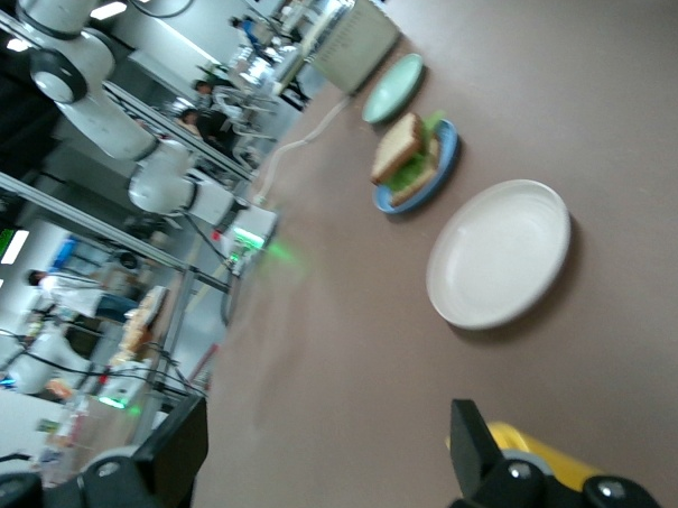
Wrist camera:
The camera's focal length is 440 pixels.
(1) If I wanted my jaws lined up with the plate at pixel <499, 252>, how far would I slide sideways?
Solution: 187 mm right
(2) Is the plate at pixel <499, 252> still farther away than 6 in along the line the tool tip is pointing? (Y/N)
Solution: Y
